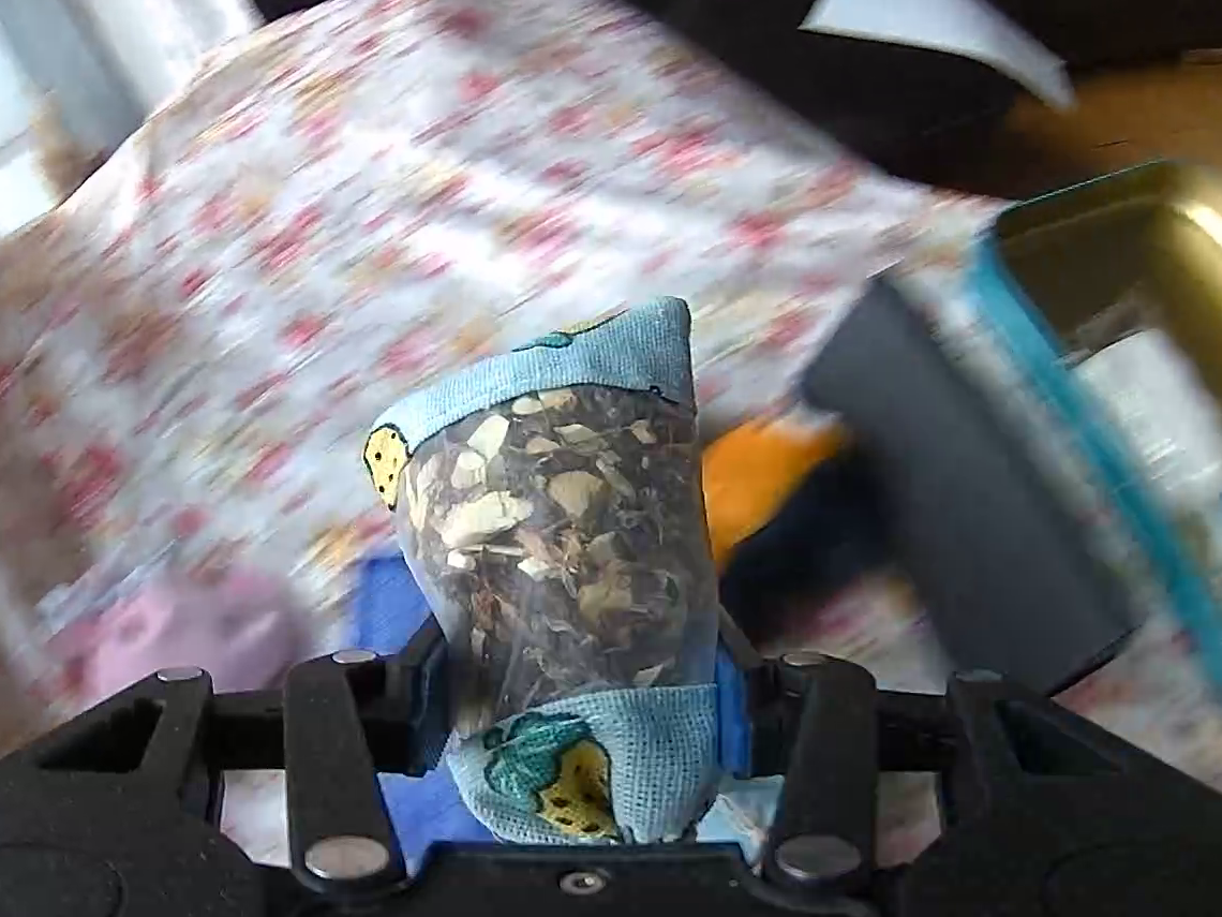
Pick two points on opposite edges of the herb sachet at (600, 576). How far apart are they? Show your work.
Physical span ≈ 4.8 cm
Opposite edges: (423, 594), (713, 565)
Span in pixels = sqrt((713 - 423)^2 + (594 - 565)^2) = 291 px
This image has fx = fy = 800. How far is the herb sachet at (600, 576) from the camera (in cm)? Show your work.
Distance from the camera = focal length * physical span / span in pixels = 800 * 4.8 / 291 = 13.2 cm
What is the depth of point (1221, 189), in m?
0.33
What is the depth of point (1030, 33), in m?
0.83
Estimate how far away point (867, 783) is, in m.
0.07
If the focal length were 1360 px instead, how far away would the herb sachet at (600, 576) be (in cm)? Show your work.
Distance from the camera = focal length * physical span / span in pixels = 1360 * 4.8 / 291 = 22.4 cm
